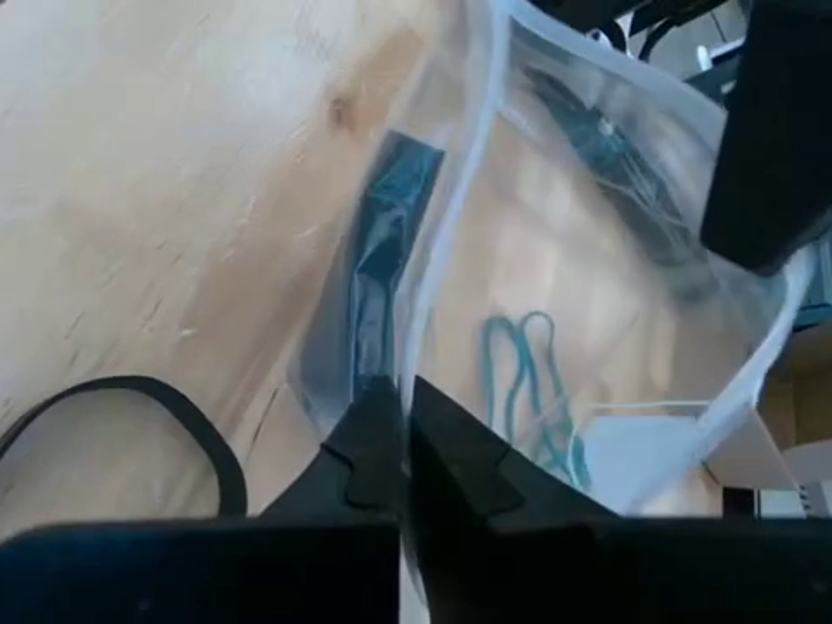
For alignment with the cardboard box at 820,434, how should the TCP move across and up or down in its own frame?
304 mm right, then 153 mm down
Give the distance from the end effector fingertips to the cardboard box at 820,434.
407 mm
